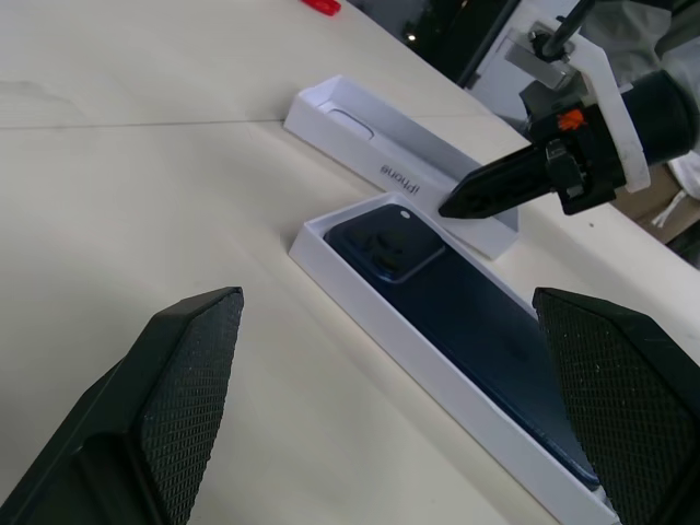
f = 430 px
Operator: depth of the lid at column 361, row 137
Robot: 0.299 m
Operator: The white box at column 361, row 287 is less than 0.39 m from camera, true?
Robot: yes
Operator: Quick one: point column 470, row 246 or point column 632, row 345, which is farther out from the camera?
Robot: point column 470, row 246
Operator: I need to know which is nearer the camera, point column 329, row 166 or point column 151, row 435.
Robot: point column 151, row 435
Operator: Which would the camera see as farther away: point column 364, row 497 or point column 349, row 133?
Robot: point column 349, row 133
